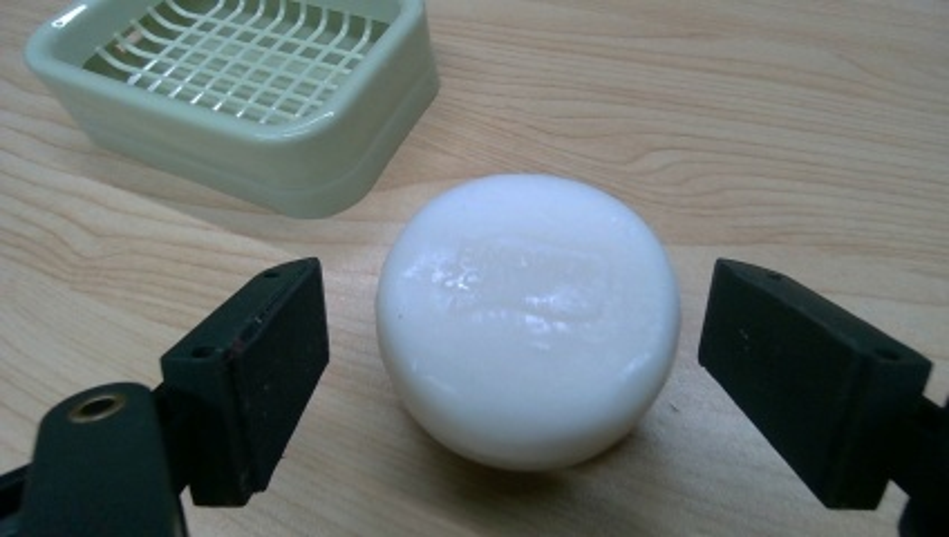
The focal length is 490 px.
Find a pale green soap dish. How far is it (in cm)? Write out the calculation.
Position in the image: (240, 92)
Edge pixels: (66, 109), (426, 109)
Apparent size = 426 - 66 = 360 px
Physical size ≈ 12.2 cm
Depth = focal length × physical size / apparent size = 490 × 12.2 / 360 = 16.6 cm
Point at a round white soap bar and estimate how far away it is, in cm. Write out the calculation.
Position in the image: (527, 314)
Edge pixels: (377, 323), (679, 323)
Apparent size = 679 - 377 = 302 px
Physical size ≈ 6.1 cm
Depth = focal length × physical size / apparent size = 490 × 6.1 / 302 = 9.9 cm
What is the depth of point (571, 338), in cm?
9.3
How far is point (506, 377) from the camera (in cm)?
9.1
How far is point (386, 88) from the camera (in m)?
0.15
